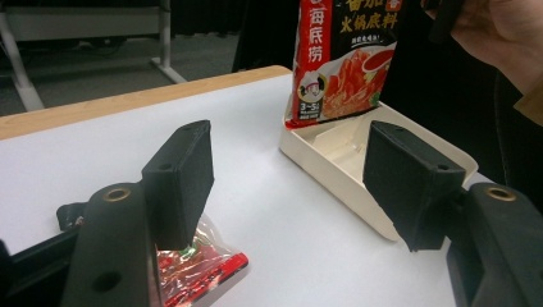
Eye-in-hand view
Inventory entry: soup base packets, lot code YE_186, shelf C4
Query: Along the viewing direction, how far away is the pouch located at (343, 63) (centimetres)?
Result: 35.4
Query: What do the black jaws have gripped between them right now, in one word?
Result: Nothing
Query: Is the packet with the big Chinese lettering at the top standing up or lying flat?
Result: Standing upright
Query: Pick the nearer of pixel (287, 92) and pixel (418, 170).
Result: pixel (418, 170)
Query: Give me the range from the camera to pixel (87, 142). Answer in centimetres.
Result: 34.6
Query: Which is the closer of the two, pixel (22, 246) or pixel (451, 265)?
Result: pixel (451, 265)
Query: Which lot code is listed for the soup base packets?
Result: YE_186
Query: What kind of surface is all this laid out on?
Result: It is a white tabletop with a light wood-coloured edge.
